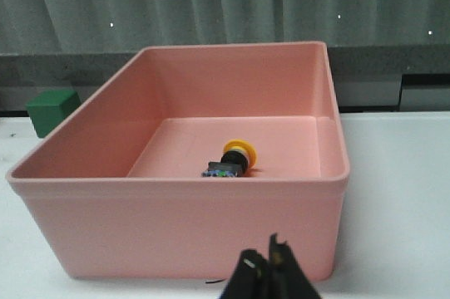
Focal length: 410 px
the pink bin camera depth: 0.279 m.
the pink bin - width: 0.237 m.
